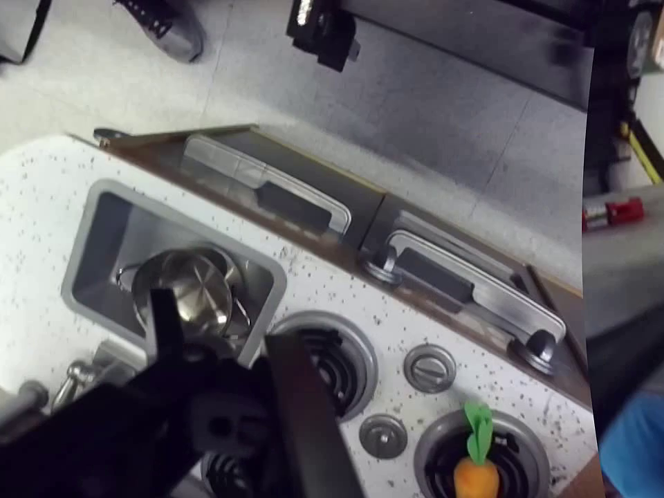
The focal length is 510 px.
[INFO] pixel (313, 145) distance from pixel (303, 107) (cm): 8.2
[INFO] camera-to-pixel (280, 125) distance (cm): 109.4
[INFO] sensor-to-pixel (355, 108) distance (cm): 105.1
